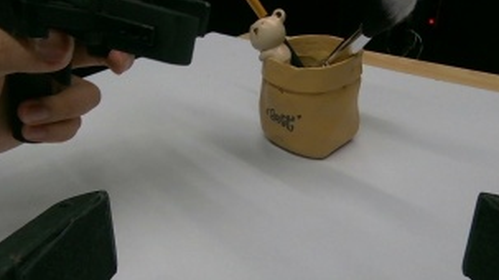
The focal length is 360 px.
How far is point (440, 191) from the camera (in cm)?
24.7
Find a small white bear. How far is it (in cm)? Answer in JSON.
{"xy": [267, 28], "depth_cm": 26.0}
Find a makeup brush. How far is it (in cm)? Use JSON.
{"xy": [386, 15], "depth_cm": 21.8}
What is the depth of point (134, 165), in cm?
31.6
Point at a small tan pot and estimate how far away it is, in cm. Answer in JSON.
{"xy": [308, 94], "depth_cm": 25.9}
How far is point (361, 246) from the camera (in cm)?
21.6
